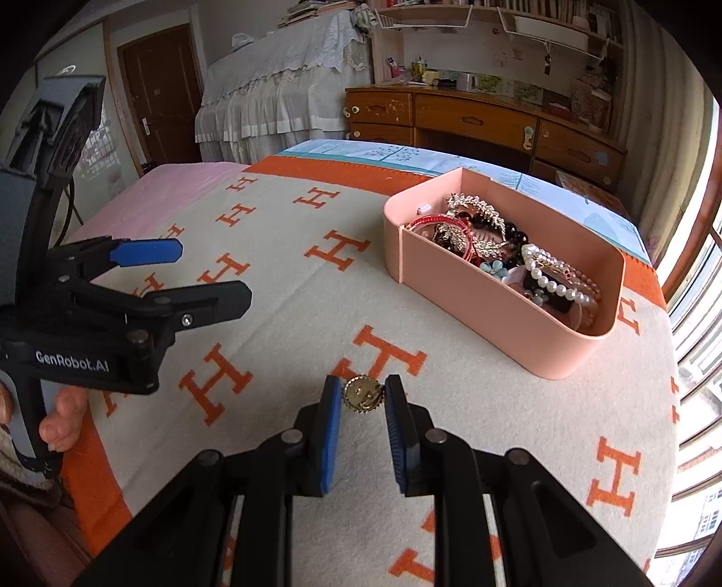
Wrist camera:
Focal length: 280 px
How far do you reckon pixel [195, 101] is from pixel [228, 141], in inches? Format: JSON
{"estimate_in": 67.4}
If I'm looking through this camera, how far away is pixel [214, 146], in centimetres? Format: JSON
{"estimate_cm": 164.5}
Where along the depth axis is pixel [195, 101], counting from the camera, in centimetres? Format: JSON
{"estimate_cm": 202.7}
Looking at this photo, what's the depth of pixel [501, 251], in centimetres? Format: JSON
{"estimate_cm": 20.8}
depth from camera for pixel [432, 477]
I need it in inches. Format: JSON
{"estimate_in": 2.6}
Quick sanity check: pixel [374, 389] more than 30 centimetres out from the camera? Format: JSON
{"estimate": false}
